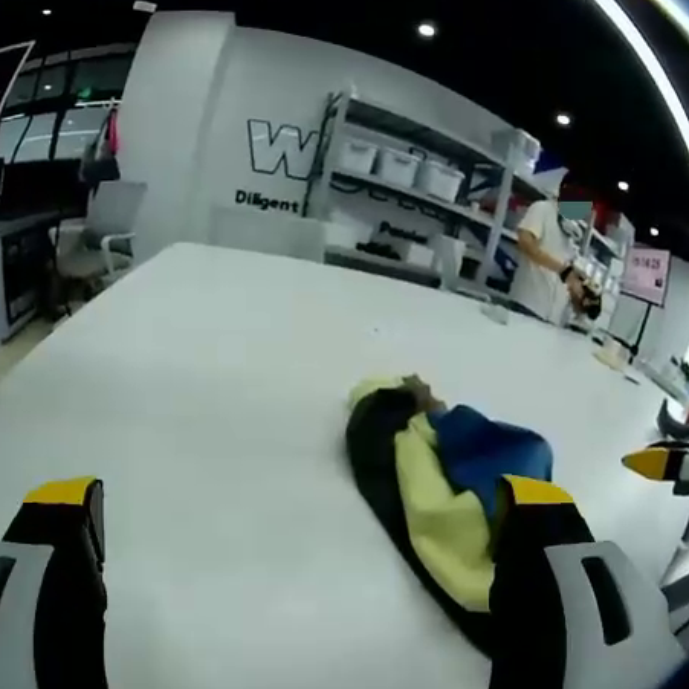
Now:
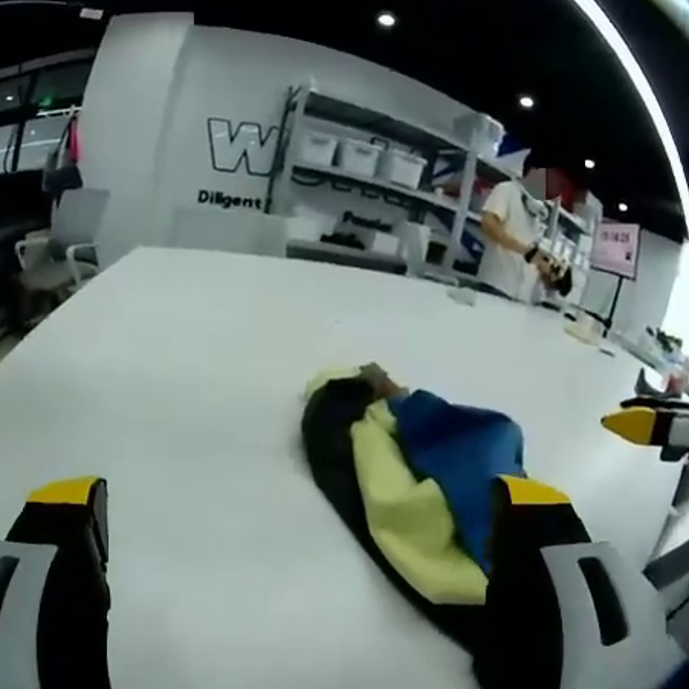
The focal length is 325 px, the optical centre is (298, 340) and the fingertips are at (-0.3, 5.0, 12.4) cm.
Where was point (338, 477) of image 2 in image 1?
[380, 484]
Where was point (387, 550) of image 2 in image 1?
[425, 558]
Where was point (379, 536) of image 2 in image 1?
[418, 544]
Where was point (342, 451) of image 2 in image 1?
[386, 459]
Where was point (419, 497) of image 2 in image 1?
[458, 507]
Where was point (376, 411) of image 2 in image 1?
[417, 423]
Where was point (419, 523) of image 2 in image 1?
[457, 532]
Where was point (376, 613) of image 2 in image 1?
[405, 618]
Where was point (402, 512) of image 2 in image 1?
[441, 521]
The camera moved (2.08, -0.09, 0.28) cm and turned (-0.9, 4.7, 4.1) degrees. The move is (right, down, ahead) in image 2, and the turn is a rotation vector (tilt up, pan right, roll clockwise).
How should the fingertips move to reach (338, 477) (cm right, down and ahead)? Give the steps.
In image 1: (380, 484)
Lens distortion: too large to triangulate
Depth by eye ≈ 22.6 cm
Right of the camera ≈ 3.0 cm
Down from the camera ≈ 10.2 cm
From the fingertips = (right, down, depth) - fingertips = (3.0, 10.2, 22.6) - (-0.3, 5.0, 12.4) = (3.3, 5.2, 10.2) cm
Would the fingertips close on that exact spot? no
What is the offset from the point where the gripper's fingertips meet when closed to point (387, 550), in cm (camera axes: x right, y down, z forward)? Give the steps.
In image 1: (425, 558)
Lens distortion: too large to triangulate
Depth by eye ≈ 16.5 cm
Right of the camera ≈ 5.5 cm
Down from the camera ≈ 13.0 cm
From the fingertips = (right, down, depth) - fingertips = (5.5, 13.0, 16.5) - (-0.3, 5.0, 12.4) = (5.8, 8.0, 4.1) cm
Would the fingertips close on that exact spot? no
